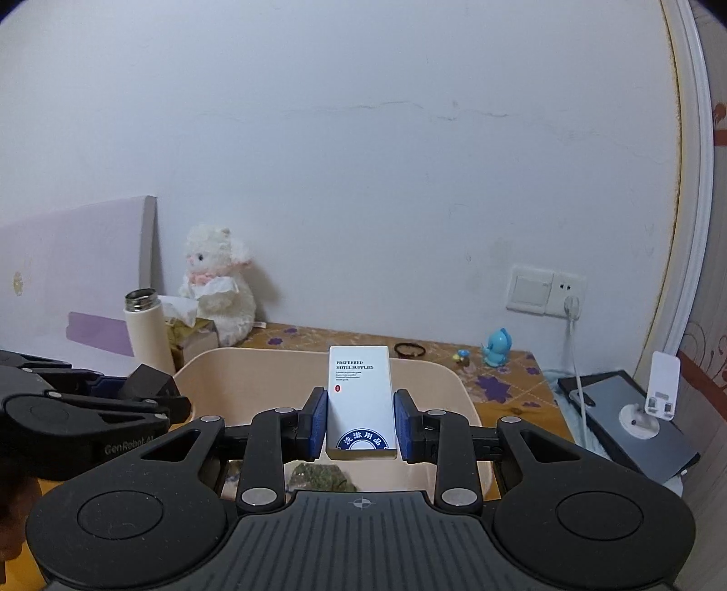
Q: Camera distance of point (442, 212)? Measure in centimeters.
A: 57.8cm.
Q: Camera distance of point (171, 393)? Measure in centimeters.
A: 18.9cm.
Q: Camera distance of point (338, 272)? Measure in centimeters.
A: 65.4cm.
